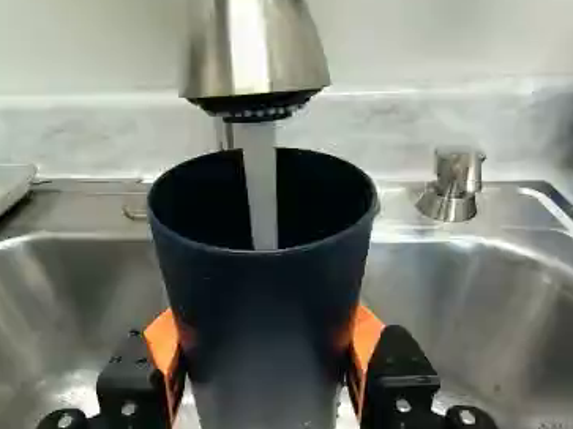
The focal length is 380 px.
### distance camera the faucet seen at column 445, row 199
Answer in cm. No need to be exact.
around 35 centimeters

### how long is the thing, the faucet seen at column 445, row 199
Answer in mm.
around 67 millimeters

